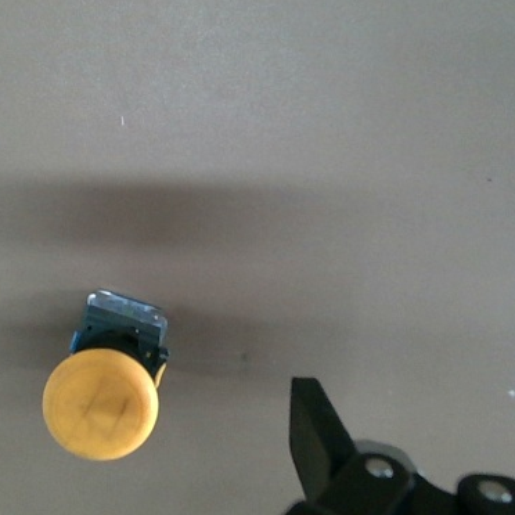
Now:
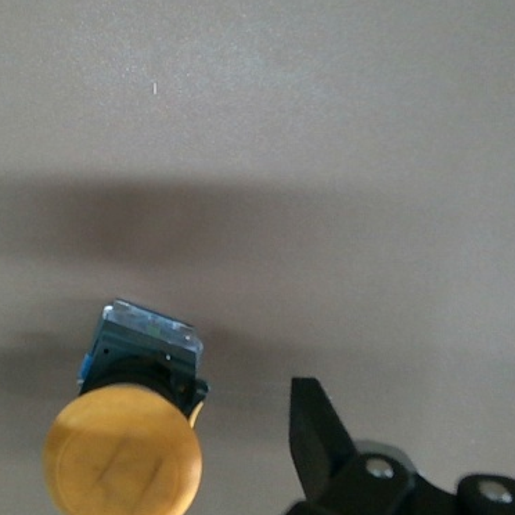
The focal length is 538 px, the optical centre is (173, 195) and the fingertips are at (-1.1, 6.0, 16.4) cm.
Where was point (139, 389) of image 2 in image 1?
[112, 351]
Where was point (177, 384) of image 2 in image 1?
[144, 350]
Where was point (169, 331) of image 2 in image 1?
[141, 312]
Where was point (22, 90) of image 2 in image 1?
[17, 125]
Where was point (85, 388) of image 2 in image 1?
[74, 353]
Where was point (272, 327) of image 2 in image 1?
[225, 306]
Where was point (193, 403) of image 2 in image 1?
[157, 365]
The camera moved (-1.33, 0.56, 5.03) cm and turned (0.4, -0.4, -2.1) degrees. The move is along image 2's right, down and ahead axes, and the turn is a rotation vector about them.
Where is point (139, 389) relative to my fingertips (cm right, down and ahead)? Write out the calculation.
Same point in image 1: (112, 351)
Lens distortion: small
With the camera's turn undone = (112, 351) rotated by (-0.4, 0.4, 2.1) degrees = (110, 353)
Shift in y = 353 - 389 = -36 px
Pixels from centre = 353 - 195 = 158 px
Depth = (focal length · move down - pixels from centre · move ahead) / shift = (538 · 0.56 - 158 · 5.03) / (-36) = (301.28 - 794.74) / (-36) = -493.46 / (-36) = 13.7 cm
Right of the camera = (x - centre x) · depth / focal length = (139 - 173) · 13.7 / 538 = -0.9 cm
Down from the camera = (y - centre y) · depth / focal length = (389 - 195) · 13.7 / 538 = 4.9 cm
From the fingertips = (right, down, depth) - fingertips = (-0.9, 4.9, 13.7) - (-1.1, 6.0, 16.4) = (0.2, -1.1, -2.7) cm
Would the fingertips close on that exact spot? maybe
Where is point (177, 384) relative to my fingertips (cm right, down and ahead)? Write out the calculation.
Same point in image 1: (144, 350)
Lens distortion: small
With the camera's turn undone = (144, 350) rotated by (-0.4, 0.4, 2.1) degrees = (142, 353)
Shift in x = 142 - 177 = -35 px
Pixels from centre = 142 - 173 = -31 px
Depth = (focal length · move right - pixels from centre · move ahead) / shift = (538 · (-1.33) - (-31) · 5.03) / (-35) = (-715.54 - (-155.93)) / (-35) = -559.61 / (-35) = 16.0 cm
Right of the camera = (x - centre x) · depth / focal length = (177 - 173) · 16.0 / 538 = 0.1 cm
Down from the camera = (y - centre y) · depth / focal length = (384 - 195) · 16.0 / 538 = 5.6 cm
From the fingertips = (right, down, depth) - fingertips = (0.1, 5.6, 16.0) - (-1.1, 6.0, 16.4) = (1.2, -0.4, -0.4) cm
Would the fingertips close on that exact spot? yes
